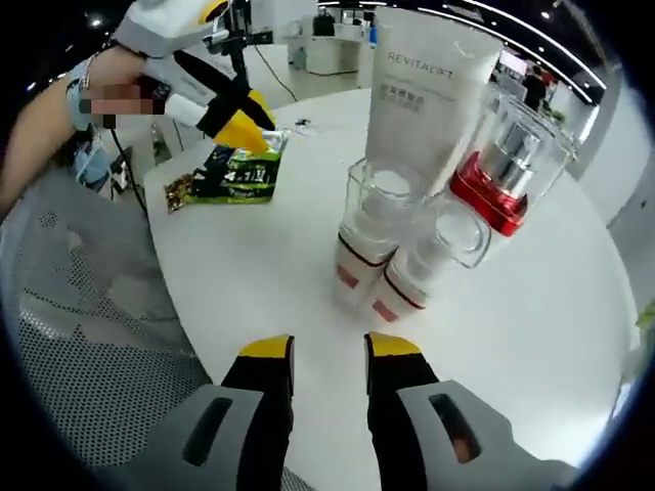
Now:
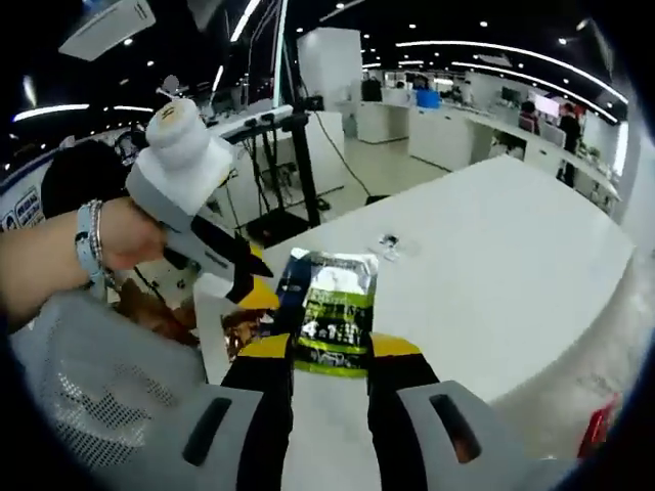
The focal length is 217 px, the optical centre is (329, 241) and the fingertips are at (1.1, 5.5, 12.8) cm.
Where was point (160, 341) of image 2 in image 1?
[115, 207]
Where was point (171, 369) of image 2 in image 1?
[121, 227]
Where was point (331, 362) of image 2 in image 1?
[244, 195]
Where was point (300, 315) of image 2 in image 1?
[224, 170]
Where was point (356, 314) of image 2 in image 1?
[266, 164]
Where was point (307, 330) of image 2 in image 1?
[228, 177]
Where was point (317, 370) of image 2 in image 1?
[234, 202]
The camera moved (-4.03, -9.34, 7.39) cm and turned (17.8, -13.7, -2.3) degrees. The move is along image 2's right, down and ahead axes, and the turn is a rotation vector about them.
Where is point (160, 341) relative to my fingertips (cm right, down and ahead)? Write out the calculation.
Match in image 1: (115, 207)
Lens distortion: too large to triangulate
Estimated depth ≈ 15.7 cm
Right of the camera ≈ -17.8 cm
Down from the camera ≈ 10.5 cm
Offset = (right, down, depth) - fingertips = (-17.8, 10.5, 15.7) - (1.1, 5.5, 12.8) = (-18.9, 5.0, 2.9) cm
Between the fingers? no
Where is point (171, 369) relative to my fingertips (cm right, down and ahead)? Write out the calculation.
Match in image 1: (121, 227)
Lens distortion: too large to triangulate
Estimated depth ≈ 14.5 cm
Right of the camera ≈ -15.9 cm
Down from the camera ≈ 12.9 cm
Offset = (right, down, depth) - fingertips = (-15.9, 12.9, 14.5) - (1.1, 5.5, 12.8) = (-17.0, 7.4, 1.7) cm
Between the fingers? no
